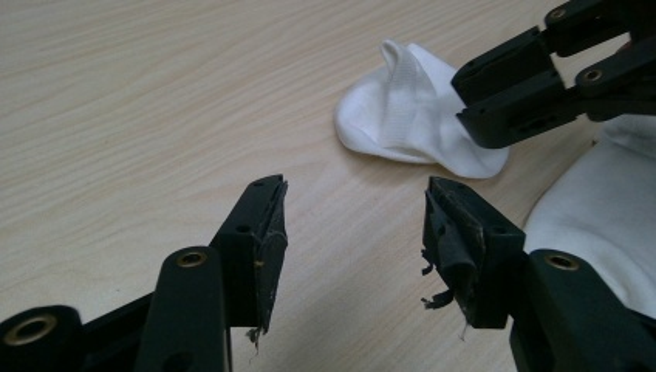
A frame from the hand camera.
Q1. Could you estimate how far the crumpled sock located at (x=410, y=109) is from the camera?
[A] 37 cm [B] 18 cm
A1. B

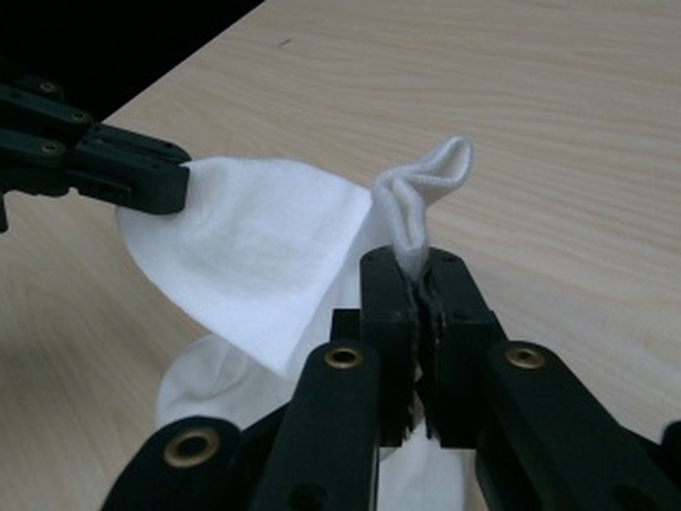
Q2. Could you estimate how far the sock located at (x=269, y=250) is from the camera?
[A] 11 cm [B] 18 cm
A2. B

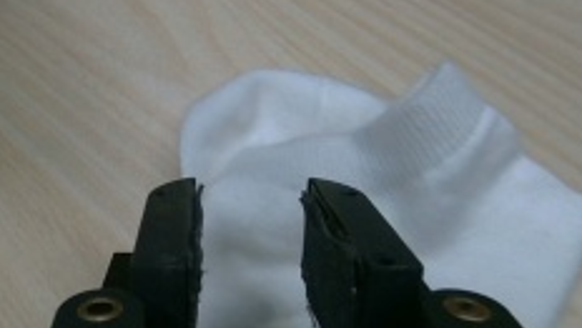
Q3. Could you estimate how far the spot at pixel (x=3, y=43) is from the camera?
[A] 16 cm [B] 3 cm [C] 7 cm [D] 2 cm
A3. A

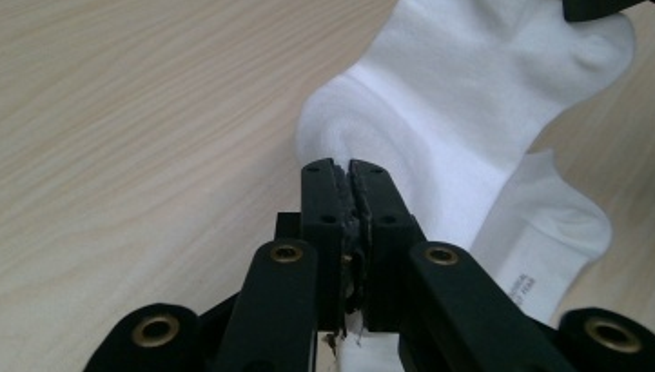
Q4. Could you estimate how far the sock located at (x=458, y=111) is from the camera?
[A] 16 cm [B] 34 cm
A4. A

